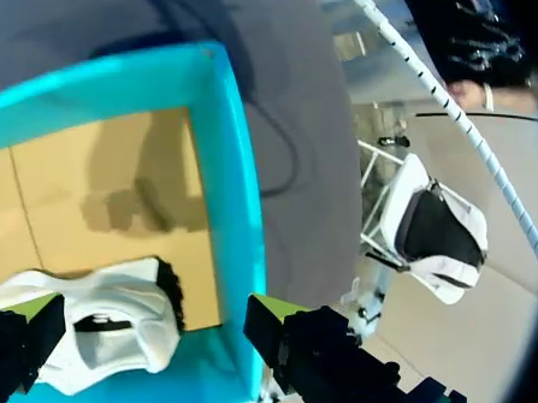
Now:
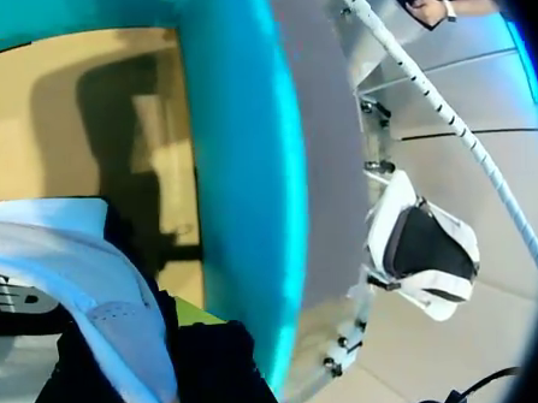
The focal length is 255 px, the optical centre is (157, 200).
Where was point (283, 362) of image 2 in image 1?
[258, 377]
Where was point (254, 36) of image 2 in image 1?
[247, 215]
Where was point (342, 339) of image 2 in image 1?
[361, 310]
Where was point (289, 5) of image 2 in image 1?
[295, 47]
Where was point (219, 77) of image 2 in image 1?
[225, 201]
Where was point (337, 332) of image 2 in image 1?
[357, 303]
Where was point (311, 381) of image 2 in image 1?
hidden
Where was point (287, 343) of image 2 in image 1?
[259, 369]
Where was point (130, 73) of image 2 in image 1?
[153, 160]
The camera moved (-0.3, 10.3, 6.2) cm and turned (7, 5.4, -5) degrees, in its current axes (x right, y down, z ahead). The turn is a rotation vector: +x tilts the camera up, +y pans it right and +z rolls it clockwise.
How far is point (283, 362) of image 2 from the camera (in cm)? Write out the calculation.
In image 1: (258, 377)
Lens distortion: too large to triangulate
Depth by eye ≈ 9.7 cm
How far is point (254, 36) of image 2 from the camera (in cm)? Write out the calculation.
In image 1: (247, 215)
Lens distortion: too large to triangulate
Depth by eye ≈ 8.9 cm
